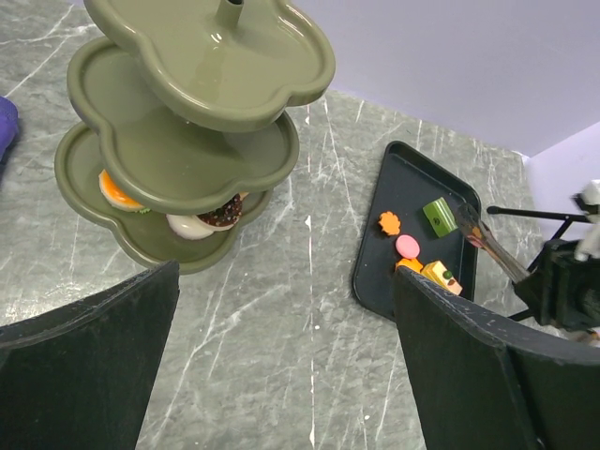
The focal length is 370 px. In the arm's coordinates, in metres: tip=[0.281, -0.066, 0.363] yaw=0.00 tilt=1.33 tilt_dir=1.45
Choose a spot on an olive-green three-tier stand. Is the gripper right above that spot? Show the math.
Olive-green three-tier stand: pixel (180, 96)
Where the gripper would land: (168, 349)
Error right in the image ≈ -0.049 m, ignoring height (the point only appears right of the landing spot because of the viewpoint)
Error up in the image ≈ 0.139 m
Image right, in the arm's axes = (cos(yaw), sin(yaw)) = (cos(0.00), sin(0.00)) = (1.000, 0.000)
Image up, in the arm's axes = (-sin(yaw), cos(yaw)) = (0.000, 1.000)
Move = error right × image right + error up × image up = -0.049 × (1.000, 0.000) + 0.139 × (0.000, 1.000) = (-0.049, 0.139) m
New position = tip + move = (0.281, -0.066) + (-0.049, 0.139) = (0.232, 0.073) m
Distance to move = √((-0.049)² + 0.139²) = 0.147 m
Lined up (within 0.02 m)? 0.147 ≥ 0.02, so no
